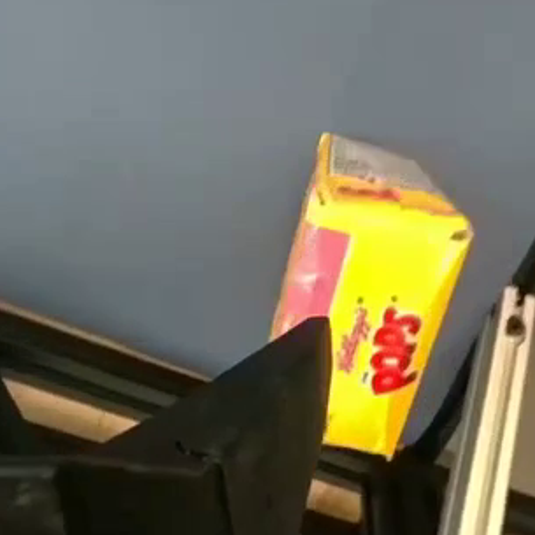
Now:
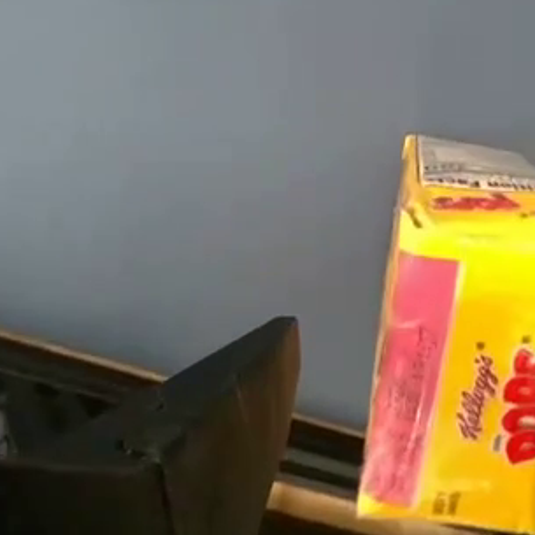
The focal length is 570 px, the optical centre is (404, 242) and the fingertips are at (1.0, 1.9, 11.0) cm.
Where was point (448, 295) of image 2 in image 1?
[339, 259]
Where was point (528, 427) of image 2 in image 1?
[389, 366]
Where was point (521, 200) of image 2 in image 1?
[404, 196]
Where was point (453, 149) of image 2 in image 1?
[360, 150]
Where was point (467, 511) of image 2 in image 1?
[336, 431]
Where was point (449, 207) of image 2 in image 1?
[348, 194]
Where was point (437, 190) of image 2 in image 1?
[341, 181]
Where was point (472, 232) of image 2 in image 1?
[363, 214]
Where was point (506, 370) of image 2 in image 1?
[376, 321]
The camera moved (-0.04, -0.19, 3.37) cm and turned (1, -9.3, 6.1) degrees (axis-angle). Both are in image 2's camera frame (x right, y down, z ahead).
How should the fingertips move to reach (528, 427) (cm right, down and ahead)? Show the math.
In image 1: (389, 366)
Lens distortion: small
Without the rotation = (389, 366) rotated by (-1, 9.3, -6.1) degrees = (496, 374)
Shift in y = 374 − 427 = -53 px
Pixels from centre = 374 − 242 = 132 px
Depth = (focal length × move down − pixels from centre × move ahead) ÷ shift = (570 × (-0.19) − 132 × 3.37) ÷ (-53) = (-108.3 − 444.84) ÷ (-53) = -553.14 ÷ (-53) = 10.4 cm
Right of the camera = (x − centre x) × depth ÷ focal length = (528 − 404) × 10.4 ÷ 570 = 2.3 cm
Down from the camera = (y − centre y) × depth ÷ focal length = (427 − 242) × 10.4 ÷ 570 = 3.4 cm
From the fingertips = (right, down, depth) − fingertips = (2.3, 3.4, 10.4) − (1.0, 1.9, 11.0) = (1.3, 1.5, -0.6) cm
If I closed now, would that point be between the fingertips? maybe
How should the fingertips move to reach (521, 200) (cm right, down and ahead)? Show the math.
In image 1: (404, 196)
Lens distortion: small
Without the rotation = (404, 196) rotated by (-1, 9.3, -6.1) degrees = (493, 201)
Shift in x = 493 − 521 = -28 px
Pixels from centre = 493 − 404 = 89 px
Depth = (focal length × move right − pixels from centre × move ahead) ÷ shift = (570 × (-0.04) − 89 × 3.37) ÷ (-28) = (-22.8 − 299.93) ÷ (-28) = -322.73 ÷ (-28) = 11.5 cm
Right of the camera = (x − centre x) × depth ÷ focal length = (521 − 404) × 11.5 ÷ 570 = 2.4 cm
Down from the camera = (y − centre y) × depth ÷ focal length = (200 − 242) × 11.5 ÷ 570 = -0.8 cm
From the fingertips = (right, down, depth) − fingertips = (2.4, -0.8, 11.5) − (1.0, 1.9, 11.0) = (1.4, -2.7, 0.5) cm
If I closed now, would that point be between the fingertips? no
